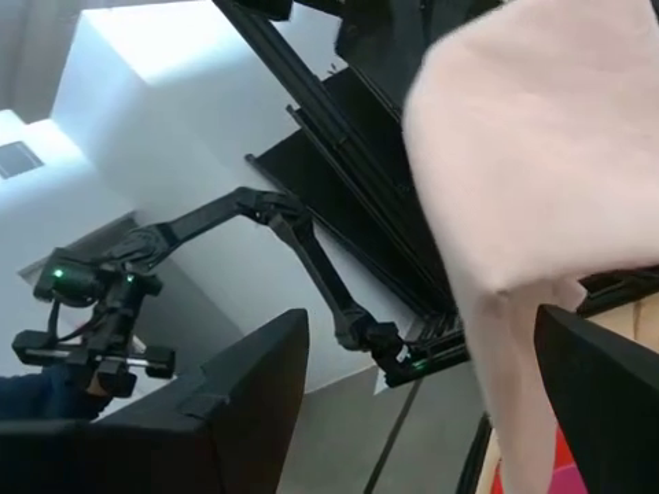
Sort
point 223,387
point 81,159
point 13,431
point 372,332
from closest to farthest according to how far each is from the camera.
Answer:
1. point 13,431
2. point 223,387
3. point 372,332
4. point 81,159

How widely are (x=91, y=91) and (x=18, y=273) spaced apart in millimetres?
1355

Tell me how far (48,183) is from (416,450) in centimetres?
321.6

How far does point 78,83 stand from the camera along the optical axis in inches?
133.06

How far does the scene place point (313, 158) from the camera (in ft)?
11.39

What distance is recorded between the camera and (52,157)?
3632 millimetres

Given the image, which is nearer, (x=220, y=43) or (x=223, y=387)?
(x=223, y=387)

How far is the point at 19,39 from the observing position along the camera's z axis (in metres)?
3.26

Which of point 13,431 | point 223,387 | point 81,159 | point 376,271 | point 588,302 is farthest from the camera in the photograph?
point 81,159

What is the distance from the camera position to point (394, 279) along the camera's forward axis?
332.4 centimetres

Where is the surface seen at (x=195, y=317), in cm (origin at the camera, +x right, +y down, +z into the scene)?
(-112.8, 60.6, 394.1)

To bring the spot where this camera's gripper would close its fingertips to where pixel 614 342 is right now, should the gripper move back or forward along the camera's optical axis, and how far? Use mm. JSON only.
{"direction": "back", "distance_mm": 31}

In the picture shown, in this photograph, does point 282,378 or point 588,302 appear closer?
point 282,378

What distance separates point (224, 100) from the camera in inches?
131.63

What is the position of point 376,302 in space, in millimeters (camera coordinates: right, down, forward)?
(382, 441, 3508)

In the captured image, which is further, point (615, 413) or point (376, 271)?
point (376, 271)

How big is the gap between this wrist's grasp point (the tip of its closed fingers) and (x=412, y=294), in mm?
3316

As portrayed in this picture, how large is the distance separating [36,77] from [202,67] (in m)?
1.19

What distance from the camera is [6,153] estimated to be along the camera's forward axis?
347.6 centimetres

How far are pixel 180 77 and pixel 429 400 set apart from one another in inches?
106.59

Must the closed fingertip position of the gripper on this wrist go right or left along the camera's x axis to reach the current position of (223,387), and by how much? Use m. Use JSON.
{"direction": "left", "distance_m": 0.039}

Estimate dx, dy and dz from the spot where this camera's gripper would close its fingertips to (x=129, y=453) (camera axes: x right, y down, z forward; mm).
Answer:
(-42, 1, -63)

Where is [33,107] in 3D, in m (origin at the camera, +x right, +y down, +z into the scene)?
(-2.201, -1.043, 3.578)

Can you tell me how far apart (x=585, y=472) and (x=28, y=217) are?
393.9cm

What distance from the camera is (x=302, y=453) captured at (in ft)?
10.49

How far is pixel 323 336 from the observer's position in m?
3.69

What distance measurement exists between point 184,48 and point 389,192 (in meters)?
3.16
